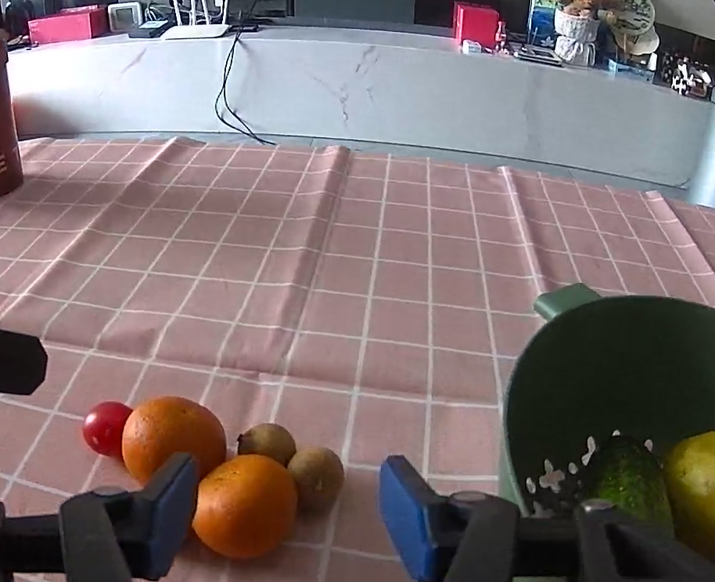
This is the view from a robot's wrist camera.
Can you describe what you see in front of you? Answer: I see a table covered with a pink cloth that has a white grid pattern. Two oranges, two small brown round fruits and a small red one sit together near my gripper, and a dark green container on the right holds a cucumber and something yellow. Behind the table is a pale marbled surface with various items on top.
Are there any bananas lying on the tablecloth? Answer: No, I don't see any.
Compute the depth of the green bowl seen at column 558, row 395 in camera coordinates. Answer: 251 mm
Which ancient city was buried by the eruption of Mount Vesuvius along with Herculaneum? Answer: Pompeii was buried by the eruption in AD 79.
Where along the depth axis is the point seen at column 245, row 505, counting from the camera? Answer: 209 mm
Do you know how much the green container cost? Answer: I can't tell its price by looking.
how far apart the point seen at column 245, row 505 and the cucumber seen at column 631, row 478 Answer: 143 mm
